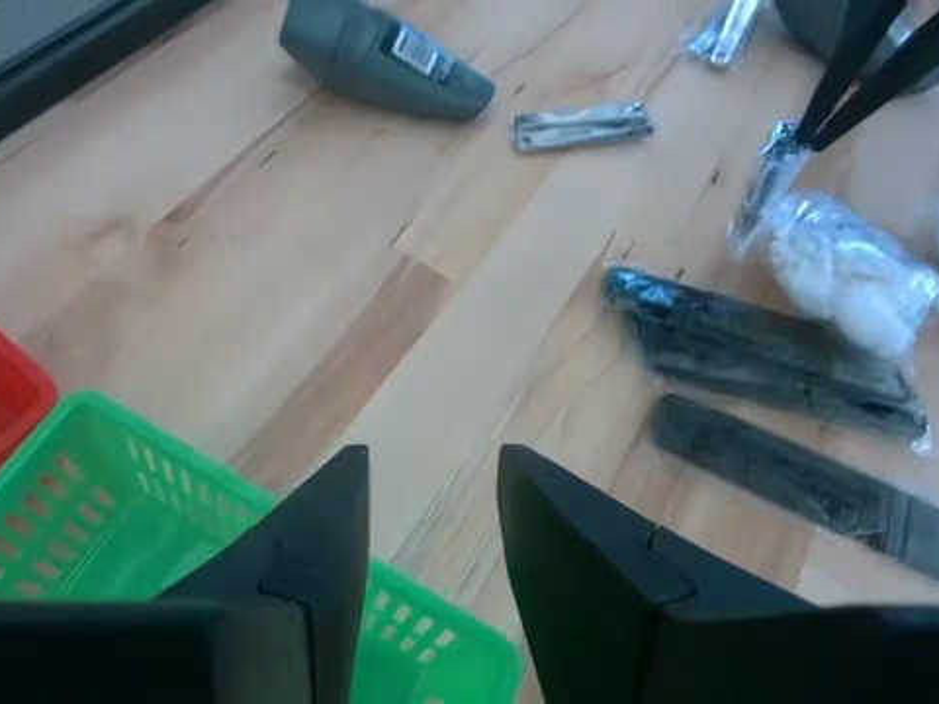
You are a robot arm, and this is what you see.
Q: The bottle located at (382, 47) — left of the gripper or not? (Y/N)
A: Y
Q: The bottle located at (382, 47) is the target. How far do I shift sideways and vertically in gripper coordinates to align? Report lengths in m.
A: Move the gripper 0.013 m to the left and 0.093 m up.
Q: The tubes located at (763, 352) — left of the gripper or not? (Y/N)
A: N
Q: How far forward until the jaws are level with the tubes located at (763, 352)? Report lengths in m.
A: About 0.168 m along the axis.
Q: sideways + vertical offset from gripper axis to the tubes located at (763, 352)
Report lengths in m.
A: In the end effector's frame, pointing the fingers straight at the tubes located at (763, 352) calls for a shift of 0.157 m to the right and 0.038 m down.
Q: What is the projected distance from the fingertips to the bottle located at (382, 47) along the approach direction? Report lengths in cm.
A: 25.3 cm or so.
